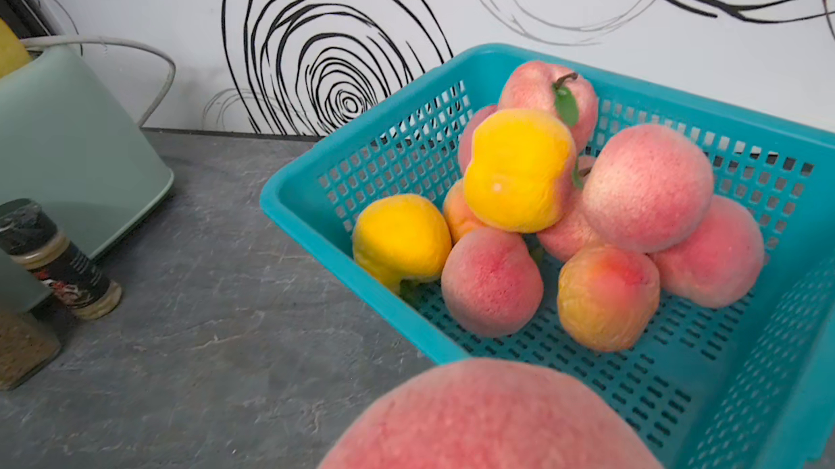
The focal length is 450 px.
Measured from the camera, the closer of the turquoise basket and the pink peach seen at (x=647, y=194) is the pink peach.
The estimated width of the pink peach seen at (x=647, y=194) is 65 mm.
